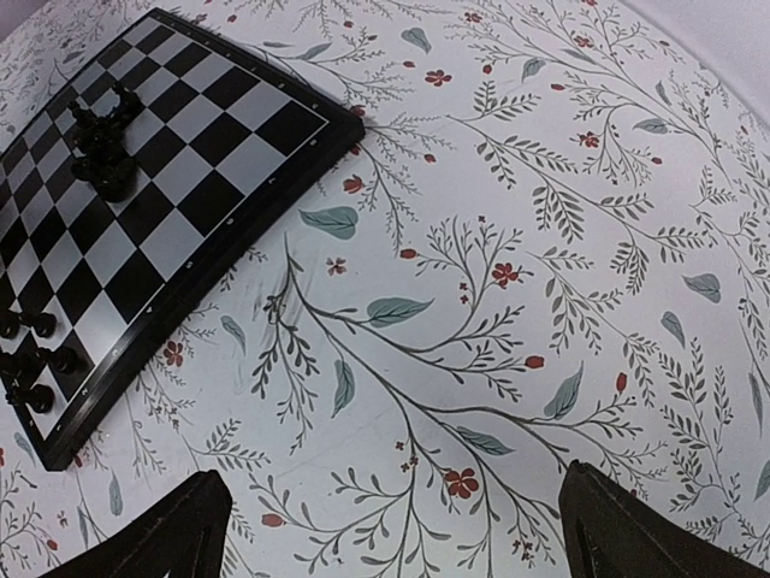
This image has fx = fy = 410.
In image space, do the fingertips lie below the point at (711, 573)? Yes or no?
No.

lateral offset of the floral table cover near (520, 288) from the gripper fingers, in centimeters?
Close to 6.7 cm to the right.

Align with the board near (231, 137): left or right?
Left, no doubt.

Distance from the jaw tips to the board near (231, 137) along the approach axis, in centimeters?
About 17.7 cm along the axis.

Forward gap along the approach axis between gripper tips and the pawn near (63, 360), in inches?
3.3 in ahead.

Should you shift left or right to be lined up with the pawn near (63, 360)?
I'd say left.

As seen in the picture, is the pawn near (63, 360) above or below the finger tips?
The pawn near (63, 360) appears above the finger tips in the picture.

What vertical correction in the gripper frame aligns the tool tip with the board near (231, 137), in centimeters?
You'd move 7.3 cm up.

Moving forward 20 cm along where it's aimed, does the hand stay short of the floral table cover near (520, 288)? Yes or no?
No.

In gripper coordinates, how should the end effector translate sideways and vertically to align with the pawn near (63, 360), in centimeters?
Move 18.5 cm to the left and 2.8 cm down.

